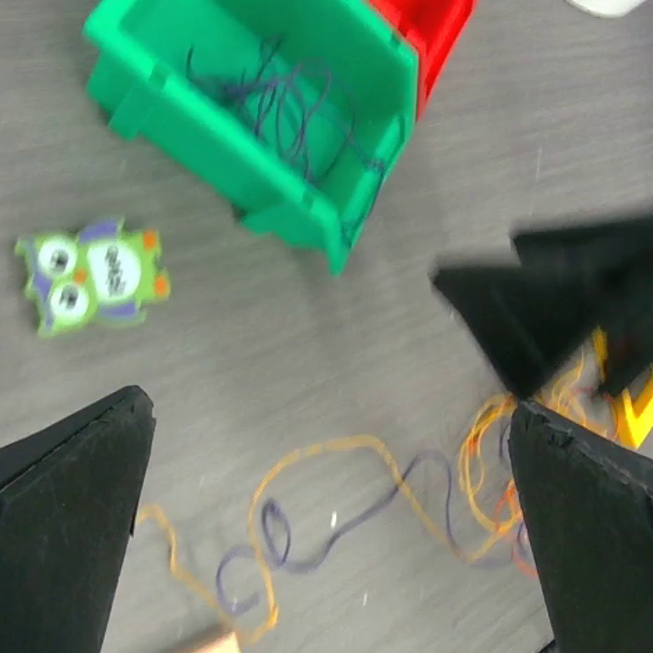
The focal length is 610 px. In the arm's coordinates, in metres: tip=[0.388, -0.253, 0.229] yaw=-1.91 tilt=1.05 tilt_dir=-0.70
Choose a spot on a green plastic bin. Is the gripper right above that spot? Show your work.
Green plastic bin: at (335, 34)
Going straight down, the gripper lands at: (130, 393)
Offset right in the picture ≈ 0.095 m
Offset up in the picture ≈ 0.206 m
Picture right, in the arm's axes = (cos(yaw), sin(yaw)) = (cos(-1.91), sin(-1.91)) = (-0.333, -0.943)
Picture up, in the arm's axes = (-sin(yaw), cos(yaw)) = (0.943, -0.333)
Move = offset right · picture right + offset up · picture up = 0.095 · (-0.333, -0.943) + 0.206 · (0.943, -0.333) = (0.163, -0.158) m
Target = tip + move = (0.388, -0.253) + (0.163, -0.158) = (0.551, -0.411) m
Distance to move = √(0.163² + (-0.158)²) = 0.227 m
Lined up (within 0.02 m)? 0.227 ≥ 0.02, so no
